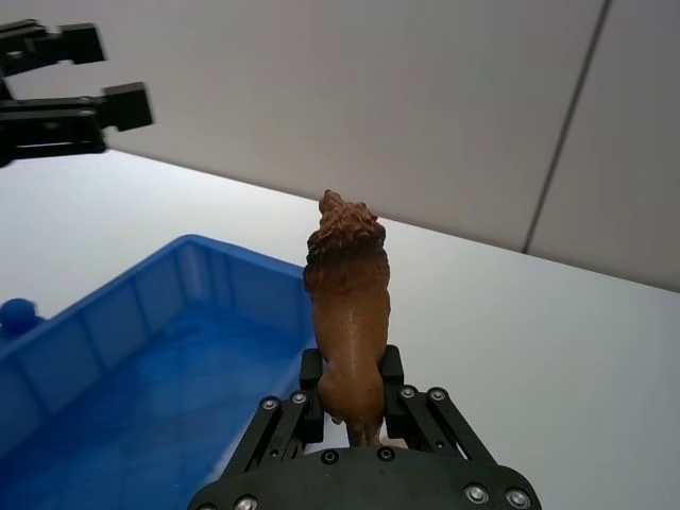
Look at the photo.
> From this vantage point, how far off is the blue bin at (160,308)?
A. 13.4 centimetres
B. 18.9 centimetres
C. 26.5 centimetres
D. 37.2 centimetres
D
> How far into the scene is the lion at (350,299), counting from the camera?
A. 32.1 centimetres
B. 15.7 centimetres
C. 134.8 centimetres
D. 65.8 centimetres
B
> the depth at the surface at (215,186)?
A. 39.0 centimetres
B. 62.8 centimetres
B
> In terms of depth, which comes first from the camera: the surface at (553,347) or the surface at (513,479)?
A. the surface at (553,347)
B. the surface at (513,479)
B
> Note to self: check how much farther the surface at (393,183) is from the camera than the surface at (316,248).
A. 38.5 centimetres
B. 157.5 centimetres
C. 77.9 centimetres
D. 318.3 centimetres
A
> How far does the camera sit from the surface at (543,70)?
A. 17.4 centimetres
B. 11.3 centimetres
C. 26.7 centimetres
D. 41.1 centimetres
D
> Please report the distance between the lens and the surface at (605,453).
A. 29.7 centimetres
B. 20.9 centimetres
A
> Taking depth into account, what's the distance between the surface at (513,479) and the blue bin at (160,308)?
A. 33.7 centimetres
B. 15.5 centimetres
A
